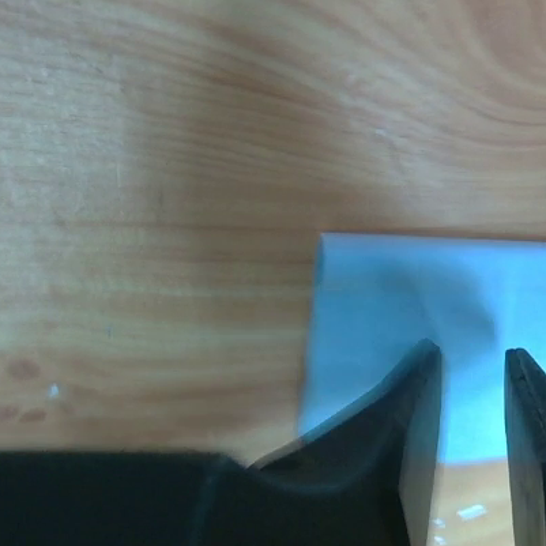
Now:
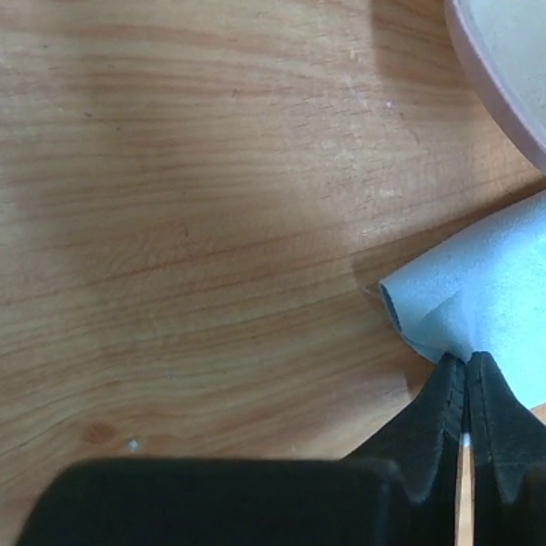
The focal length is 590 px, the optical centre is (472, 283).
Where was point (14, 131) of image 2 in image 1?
[28, 68]
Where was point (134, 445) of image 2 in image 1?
[54, 390]
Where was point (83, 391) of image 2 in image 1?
[20, 323]
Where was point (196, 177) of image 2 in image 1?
[183, 151]
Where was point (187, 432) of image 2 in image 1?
[109, 391]
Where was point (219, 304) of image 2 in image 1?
[174, 274]
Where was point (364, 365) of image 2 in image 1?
[300, 372]
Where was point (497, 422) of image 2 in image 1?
on the gripper
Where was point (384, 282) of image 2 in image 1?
moved
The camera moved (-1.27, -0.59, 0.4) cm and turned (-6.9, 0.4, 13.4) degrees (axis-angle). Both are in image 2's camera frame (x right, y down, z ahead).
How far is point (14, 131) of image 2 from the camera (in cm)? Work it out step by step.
Same point in image 1: (28, 68)
Lens distortion: too large to triangulate
Estimated depth ~ 8.8 cm
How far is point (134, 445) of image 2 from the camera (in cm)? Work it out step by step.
Same point in image 1: (54, 390)
Lens distortion: too large to triangulate
Estimated depth ~ 11.8 cm
